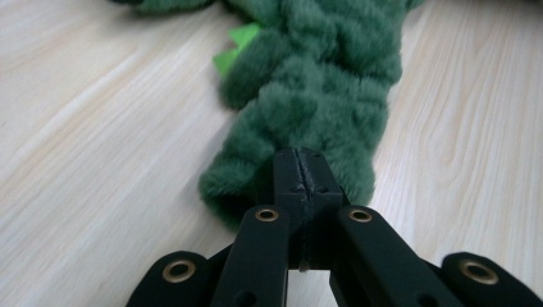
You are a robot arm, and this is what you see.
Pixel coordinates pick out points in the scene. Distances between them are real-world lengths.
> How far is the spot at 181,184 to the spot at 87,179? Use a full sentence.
The actual distance between the spot at 181,184 and the spot at 87,179 is close to 34 mm.
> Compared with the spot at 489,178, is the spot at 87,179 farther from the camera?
no
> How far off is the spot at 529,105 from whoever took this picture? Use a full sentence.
The camera is separated from the spot at 529,105 by 175 mm.
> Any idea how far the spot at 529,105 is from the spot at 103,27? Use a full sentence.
The segment joining the spot at 529,105 and the spot at 103,27 has a length of 252 mm.
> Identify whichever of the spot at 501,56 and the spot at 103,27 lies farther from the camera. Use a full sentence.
In this photo, of the spot at 501,56 and the spot at 103,27, the more distant one is the spot at 501,56.
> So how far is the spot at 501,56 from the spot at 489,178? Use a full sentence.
The vector from the spot at 501,56 to the spot at 489,178 has a length of 105 mm.
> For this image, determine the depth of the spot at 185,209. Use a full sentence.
In camera coordinates, the spot at 185,209 has a depth of 107 mm.
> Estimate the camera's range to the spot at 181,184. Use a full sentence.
Relative to the camera, the spot at 181,184 sits at a depth of 111 mm.
